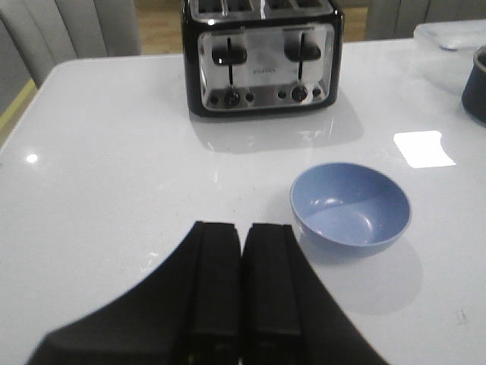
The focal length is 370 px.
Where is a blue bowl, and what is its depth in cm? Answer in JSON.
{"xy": [348, 204], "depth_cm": 48.4}
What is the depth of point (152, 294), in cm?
7.8
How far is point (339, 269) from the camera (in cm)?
42.2
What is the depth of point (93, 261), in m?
0.439
